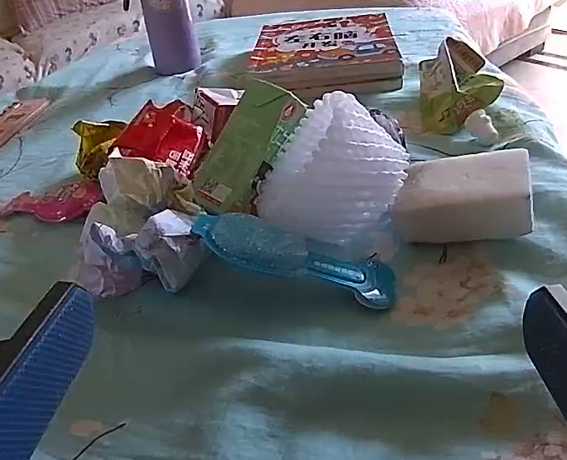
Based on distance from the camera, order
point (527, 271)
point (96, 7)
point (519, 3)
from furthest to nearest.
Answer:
point (96, 7) → point (519, 3) → point (527, 271)

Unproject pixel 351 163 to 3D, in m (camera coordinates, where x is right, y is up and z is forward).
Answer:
(0.035, 0.034, 0.265)

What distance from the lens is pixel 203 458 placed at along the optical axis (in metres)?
0.199

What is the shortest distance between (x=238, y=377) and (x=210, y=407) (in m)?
0.019

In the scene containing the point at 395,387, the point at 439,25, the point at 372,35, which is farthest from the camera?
the point at 439,25

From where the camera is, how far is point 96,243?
0.256 metres

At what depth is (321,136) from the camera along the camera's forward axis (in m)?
0.269

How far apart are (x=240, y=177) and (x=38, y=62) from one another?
1505 mm

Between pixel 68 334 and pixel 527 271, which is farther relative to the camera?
pixel 527 271

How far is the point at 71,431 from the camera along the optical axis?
0.216 meters

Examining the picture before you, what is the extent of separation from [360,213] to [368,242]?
33mm

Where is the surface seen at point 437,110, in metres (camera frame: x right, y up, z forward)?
(0.132, 0.100, 0.418)

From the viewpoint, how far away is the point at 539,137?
35.6 cm

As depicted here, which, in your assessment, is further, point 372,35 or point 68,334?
point 372,35

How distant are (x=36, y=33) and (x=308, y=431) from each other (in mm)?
1963

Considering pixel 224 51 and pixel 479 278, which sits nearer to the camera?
pixel 479 278

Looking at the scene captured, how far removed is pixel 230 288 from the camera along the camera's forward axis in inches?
11.22

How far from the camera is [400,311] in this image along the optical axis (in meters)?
0.256

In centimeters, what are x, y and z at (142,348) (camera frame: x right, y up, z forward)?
(-7.3, -6.3, 25.6)

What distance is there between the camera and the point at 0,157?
19.27 inches

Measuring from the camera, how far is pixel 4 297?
0.301m

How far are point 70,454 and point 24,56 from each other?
1.671 meters

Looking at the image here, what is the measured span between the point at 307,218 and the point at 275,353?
81mm
